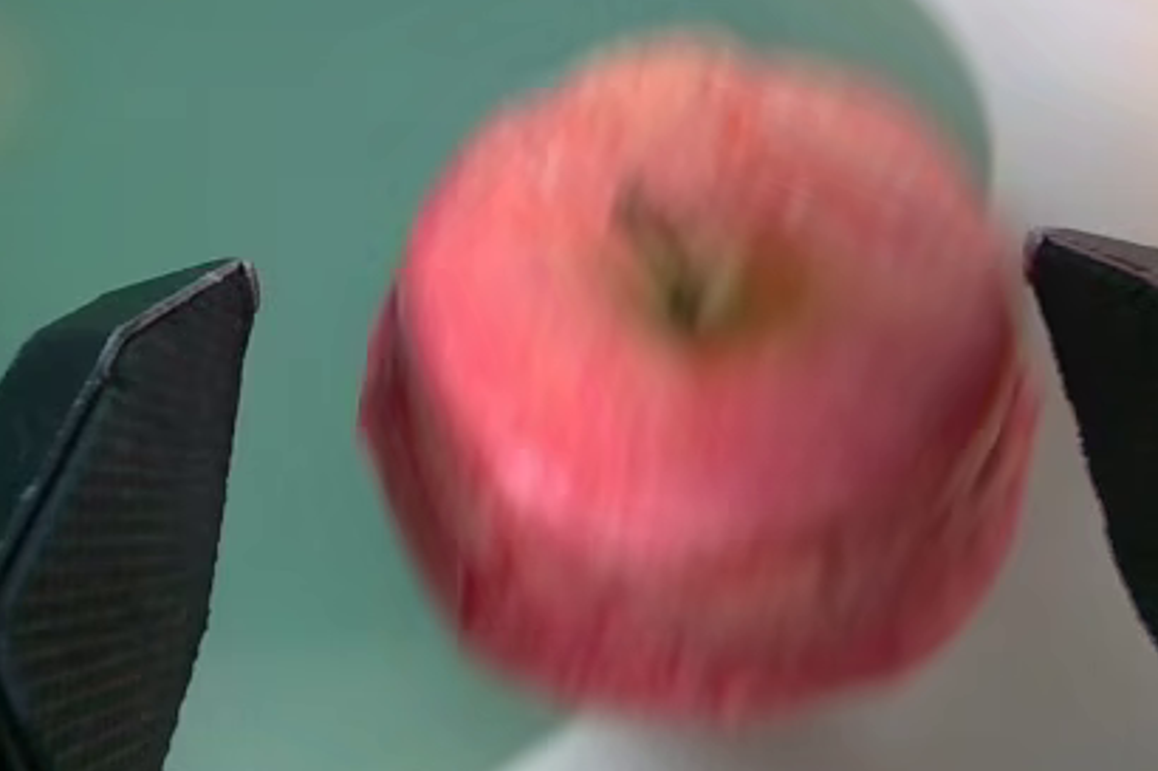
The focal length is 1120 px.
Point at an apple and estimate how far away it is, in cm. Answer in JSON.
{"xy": [696, 405], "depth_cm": 10.0}
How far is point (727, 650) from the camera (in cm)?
10.0
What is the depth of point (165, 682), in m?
0.076
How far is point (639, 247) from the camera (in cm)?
11.0
